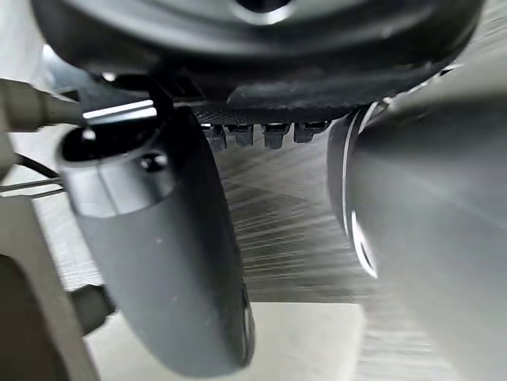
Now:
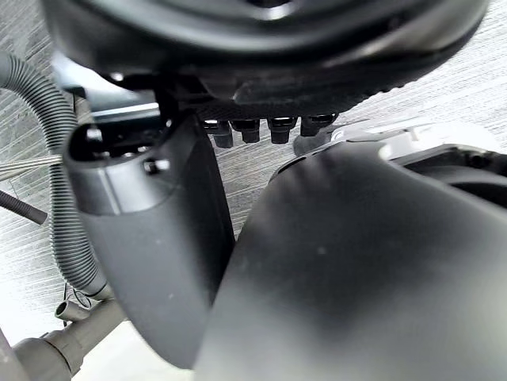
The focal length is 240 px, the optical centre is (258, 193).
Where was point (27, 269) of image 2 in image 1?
hidden
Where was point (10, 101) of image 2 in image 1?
hidden
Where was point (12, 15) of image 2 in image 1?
hidden
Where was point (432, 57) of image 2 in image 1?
on the gripper
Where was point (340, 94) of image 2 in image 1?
on the gripper
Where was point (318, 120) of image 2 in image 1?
on the gripper
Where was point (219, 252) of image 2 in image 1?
on the gripper
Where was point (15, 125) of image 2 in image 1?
hidden
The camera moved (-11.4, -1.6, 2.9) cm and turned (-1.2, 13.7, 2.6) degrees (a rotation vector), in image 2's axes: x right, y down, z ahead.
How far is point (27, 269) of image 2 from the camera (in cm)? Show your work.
Match in image 1: hidden, so can't triangulate
Depth ≈ 99.2 cm
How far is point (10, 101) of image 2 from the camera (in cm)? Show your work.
Match in image 1: hidden, so can't triangulate
Depth ≈ 88.3 cm
